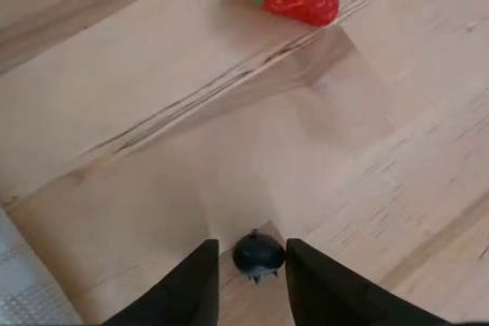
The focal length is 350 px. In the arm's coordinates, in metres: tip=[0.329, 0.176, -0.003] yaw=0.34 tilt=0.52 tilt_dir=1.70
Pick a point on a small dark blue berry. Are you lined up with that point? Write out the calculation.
Small dark blue berry: pixel (258, 251)
Spot straight below the gripper: (257, 252)
Error right in the image ≈ -0.001 m
Error up in the image ≈ 0.000 m
Image right, in the arm's axes = (cos(yaw), sin(yaw)) = (cos(0.34), sin(0.34)) = (0.943, 0.333)
Image up, in the arm's axes = (-sin(yaw), cos(yaw)) = (-0.333, 0.943)
Move = error right * image right + error up * image up = -0.001 * (0.943, 0.333) + 0.000 * (-0.333, 0.943) = (-0.001, 0.000) m
New position = tip + move = (0.329, 0.176) + (-0.001, 0.000) = (0.328, 0.176) m
Distance to move = sqrt((-0.001)^2 + 0.000^2) = 0.001 m
Lined up (within 0.02 m)? 0.001 < 0.02, so yes
